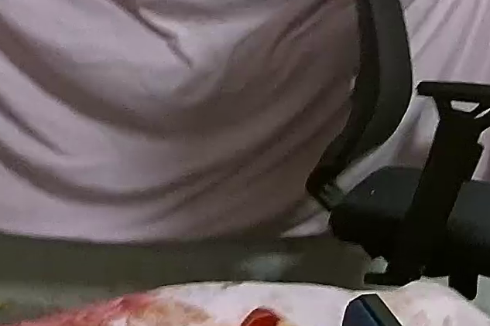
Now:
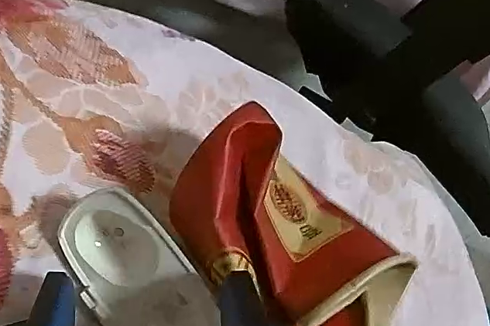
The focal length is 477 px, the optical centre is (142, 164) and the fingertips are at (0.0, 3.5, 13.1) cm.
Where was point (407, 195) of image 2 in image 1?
[415, 309]
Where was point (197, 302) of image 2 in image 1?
out of view
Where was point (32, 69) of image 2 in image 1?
out of view
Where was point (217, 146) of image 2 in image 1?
out of view
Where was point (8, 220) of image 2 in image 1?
out of view
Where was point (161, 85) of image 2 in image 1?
[224, 315]
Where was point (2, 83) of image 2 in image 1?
out of view
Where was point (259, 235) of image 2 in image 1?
out of view
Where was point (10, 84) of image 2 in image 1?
out of view
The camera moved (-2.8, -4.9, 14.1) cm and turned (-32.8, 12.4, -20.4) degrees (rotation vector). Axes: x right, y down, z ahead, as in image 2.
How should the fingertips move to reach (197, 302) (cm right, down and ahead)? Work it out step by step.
Match in image 1: out of view, so can't triangulate
Estimated depth ≈ 13.2 cm
Right of the camera ≈ 1.6 cm
Down from the camera ≈ 4.0 cm
From the fingertips = (right, down, depth) − fingertips = (1.6, 4.0, 13.2) − (0.0, 3.5, 13.1) = (1.6, 0.5, 0.1) cm
If I closed now, would that point be between the fingertips? yes
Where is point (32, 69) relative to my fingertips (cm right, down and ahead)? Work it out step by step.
Match in image 1: out of view, so can't triangulate
Estimated depth ≈ 16.5 cm
Right of the camera = (x − centre x) × depth / focal length = (32 − 142) × 16.5 / 477 = -3.8 cm
Down from the camera = (y − centre y) × depth / focal length = (69 − 164) × 16.5 / 477 = -3.3 cm
From the fingertips = (right, down, depth) − fingertips = (-3.8, -3.3, 16.5) − (0.0, 3.5, 13.1) = (-3.8, -6.8, 3.4) cm
If I closed now, would that point be between the fingertips? no
